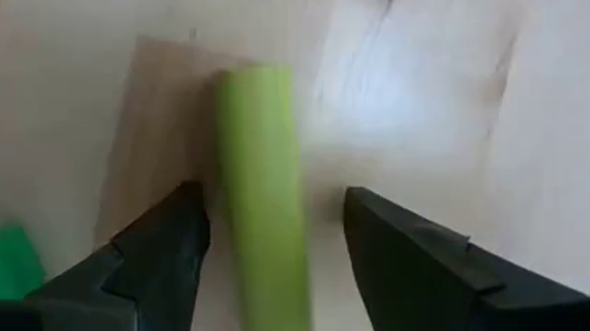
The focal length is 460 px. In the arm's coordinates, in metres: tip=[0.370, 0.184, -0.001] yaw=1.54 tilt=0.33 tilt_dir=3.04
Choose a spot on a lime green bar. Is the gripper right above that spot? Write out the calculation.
Lime green bar: at (259, 202)
Going straight down, the gripper lands at: (276, 205)
Gap right in the image ~ -0.005 m
Gap up in the image ~ 0.005 m
Image right, in the arm's axes = (cos(yaw), sin(yaw)) = (cos(1.54), sin(1.54)) = (0.031, 1.000)
Image up, in the arm's axes = (-sin(yaw), cos(yaw)) = (-1.000, 0.031)
Move = gap right * image right + gap up * image up = -0.005 * (0.031, 1.000) + 0.005 * (-1.000, 0.031) = (-0.005, -0.005) m
Goal = tip + move = (0.370, 0.184) + (-0.005, -0.005) = (0.365, 0.179) m
Distance to move = sqrt((-0.005)**2 + (-0.005)**2) = 0.007 m
Lined up (within 0.02 m)? 0.007 < 0.02, so yes
